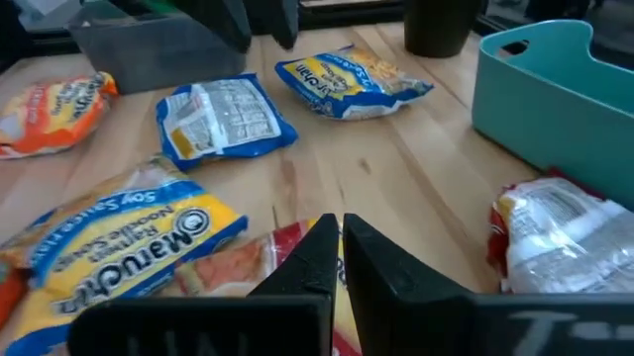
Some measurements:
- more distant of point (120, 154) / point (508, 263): point (120, 154)
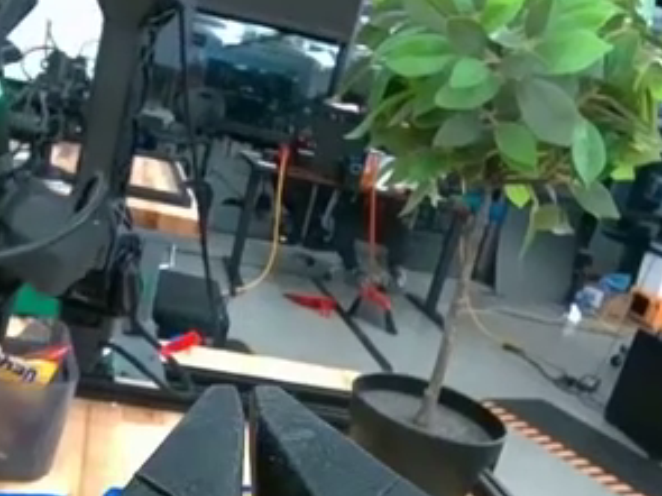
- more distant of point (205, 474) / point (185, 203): point (185, 203)
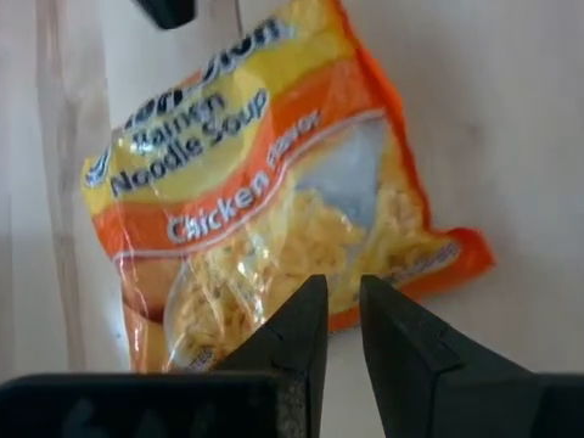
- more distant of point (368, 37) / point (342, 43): point (368, 37)
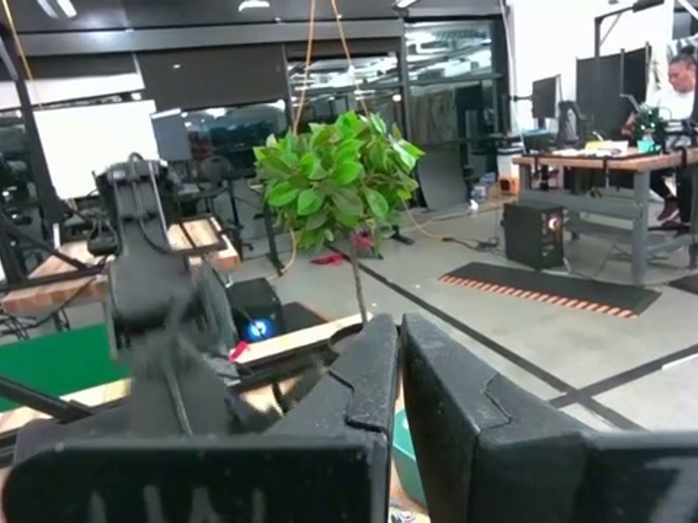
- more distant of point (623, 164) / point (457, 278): point (457, 278)
